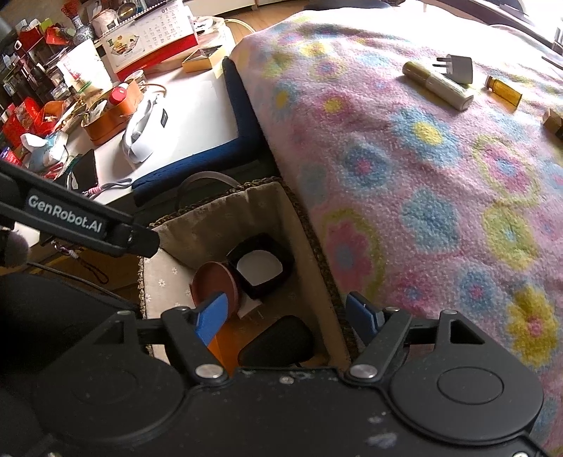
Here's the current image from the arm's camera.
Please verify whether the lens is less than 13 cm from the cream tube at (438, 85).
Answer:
No
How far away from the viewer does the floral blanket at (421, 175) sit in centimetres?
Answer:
18.6 cm
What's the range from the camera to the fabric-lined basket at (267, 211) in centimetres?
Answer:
30.4 cm
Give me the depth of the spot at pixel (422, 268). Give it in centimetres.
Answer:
16.2 cm
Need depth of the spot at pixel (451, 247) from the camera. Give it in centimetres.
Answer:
15.8 cm
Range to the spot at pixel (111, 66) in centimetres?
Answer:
48.9 cm
